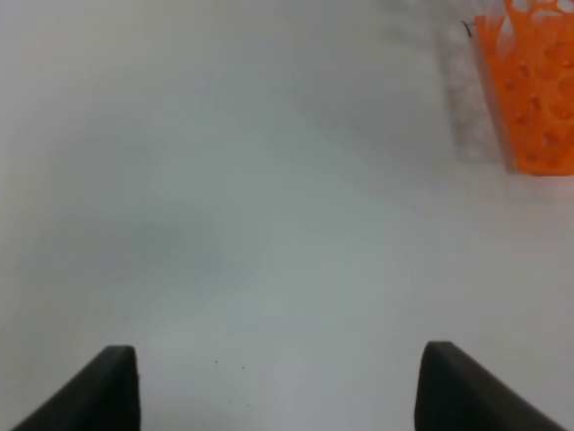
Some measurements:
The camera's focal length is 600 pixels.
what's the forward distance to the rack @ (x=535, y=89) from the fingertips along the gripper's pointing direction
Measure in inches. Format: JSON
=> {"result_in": 13.0}
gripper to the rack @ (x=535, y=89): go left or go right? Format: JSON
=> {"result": "right"}
